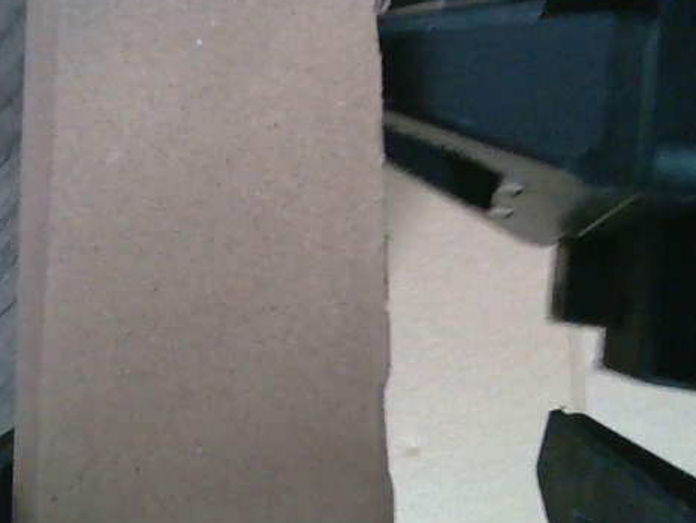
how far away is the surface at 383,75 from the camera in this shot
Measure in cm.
8.5

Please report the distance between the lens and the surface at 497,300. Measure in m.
0.212

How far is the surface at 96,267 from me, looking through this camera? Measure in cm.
7.1

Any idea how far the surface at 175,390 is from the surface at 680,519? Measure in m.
0.057

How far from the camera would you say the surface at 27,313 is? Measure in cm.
7.1

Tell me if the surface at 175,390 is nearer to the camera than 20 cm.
yep

